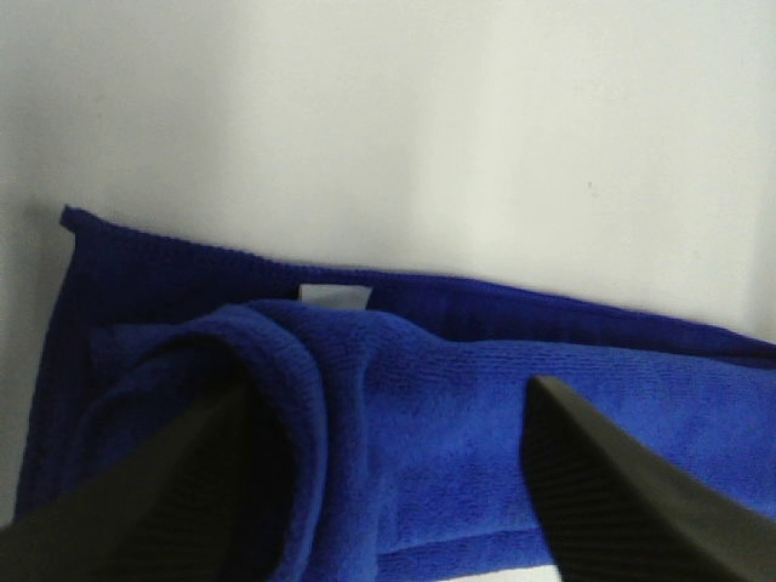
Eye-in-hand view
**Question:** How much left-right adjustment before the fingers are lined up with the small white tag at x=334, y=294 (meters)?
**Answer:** Left: 0.014m.

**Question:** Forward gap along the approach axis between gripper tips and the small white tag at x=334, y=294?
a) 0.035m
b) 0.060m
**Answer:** b

